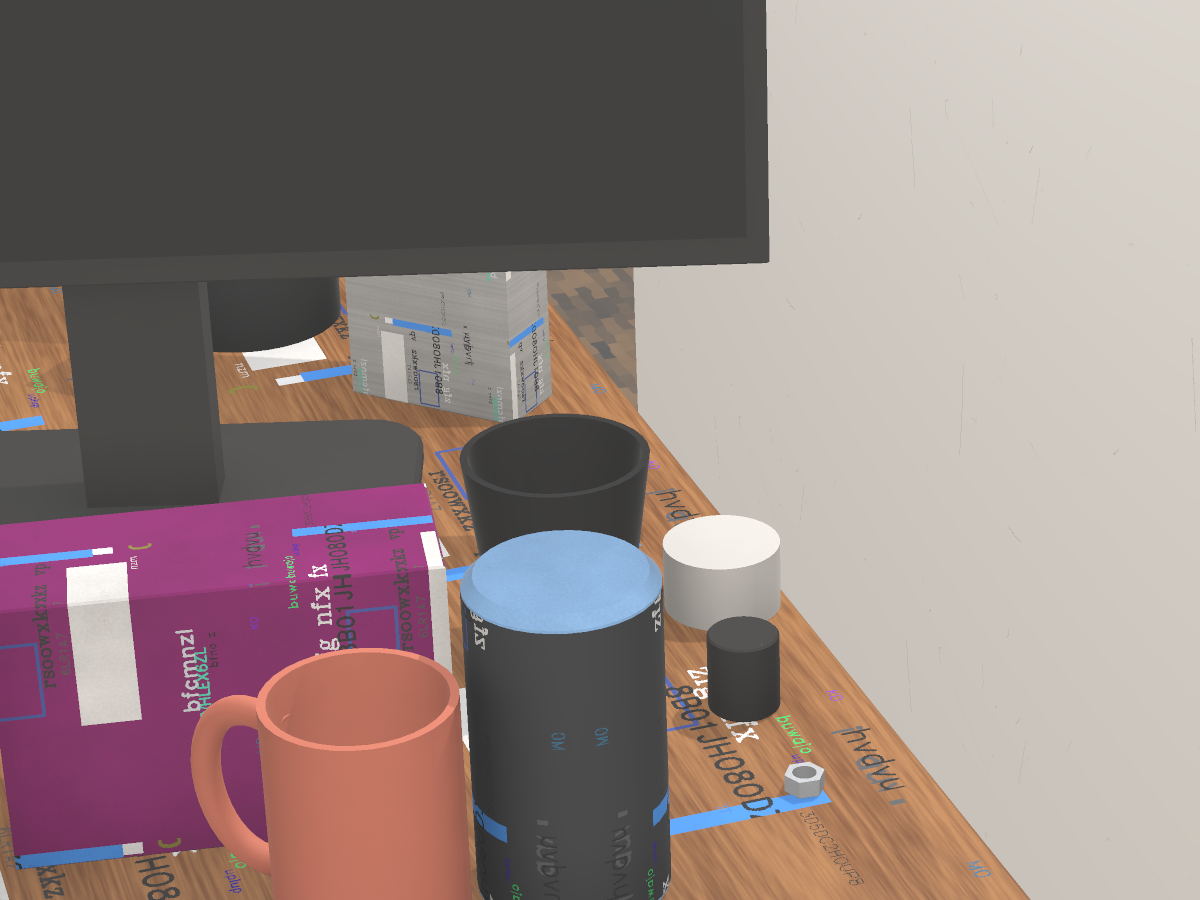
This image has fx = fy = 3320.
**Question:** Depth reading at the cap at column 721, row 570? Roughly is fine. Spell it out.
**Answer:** fifty inches

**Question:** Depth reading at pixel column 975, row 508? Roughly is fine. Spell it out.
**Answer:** sixty-four inches

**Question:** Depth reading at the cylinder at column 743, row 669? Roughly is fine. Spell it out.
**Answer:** forty-eight inches

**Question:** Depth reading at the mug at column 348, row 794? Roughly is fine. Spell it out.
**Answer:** forty-one inches

